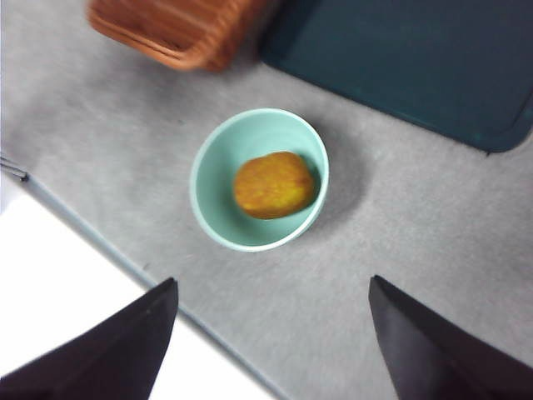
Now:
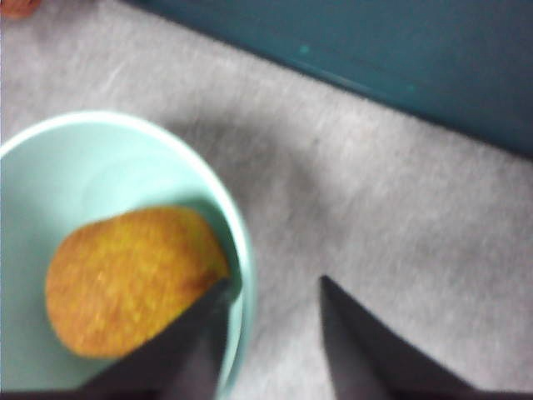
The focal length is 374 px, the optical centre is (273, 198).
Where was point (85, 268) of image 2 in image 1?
[257, 171]
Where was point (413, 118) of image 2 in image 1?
[409, 123]
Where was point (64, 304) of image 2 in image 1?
[246, 185]
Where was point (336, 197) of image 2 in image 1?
[368, 158]
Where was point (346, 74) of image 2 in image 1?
[377, 102]
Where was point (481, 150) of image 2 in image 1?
[440, 138]
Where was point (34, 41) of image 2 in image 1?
[222, 82]
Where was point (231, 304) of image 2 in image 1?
[313, 201]
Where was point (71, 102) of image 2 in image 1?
[239, 112]
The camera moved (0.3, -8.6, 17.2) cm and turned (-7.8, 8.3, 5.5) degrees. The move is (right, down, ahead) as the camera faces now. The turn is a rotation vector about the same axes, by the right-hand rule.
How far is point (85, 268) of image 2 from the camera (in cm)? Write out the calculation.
Match in image 1: (257, 171)
Lens distortion: small
Corrected for the turn = (257, 171) rotated by (7.8, -8.3, -5.5) degrees = (196, 122)
Parallax in y = 122 - 268 = -146 px
Pixels from centre = 122 - 198 = -76 px
Depth = (focal length * move down - pixels from centre * move ahead) / parallax = (374 * (-8.6) - (-76) * 17.2) / (-146) = (-3216.4 - (-1307.2)) / (-146) = -1909.2 / (-146) = 13.1 cm
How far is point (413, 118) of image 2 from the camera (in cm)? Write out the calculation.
Match in image 1: (409, 123)
Lens distortion: small
Corrected for the turn = (409, 123) rotated by (7.8, -8.3, -5.5) degrees = (344, 62)
Parallax in x = 344 - 413 = -69 px
Pixels from centre = 344 - 273 = 71 px
Depth = (focal length * move right - pixels from centre * move ahead) / parallax = (374 * 0.3 - 71 * 17.2) / (-69) = (112.2 - 1221.2) / (-69) = -1109 / (-69) = 16.1 cm
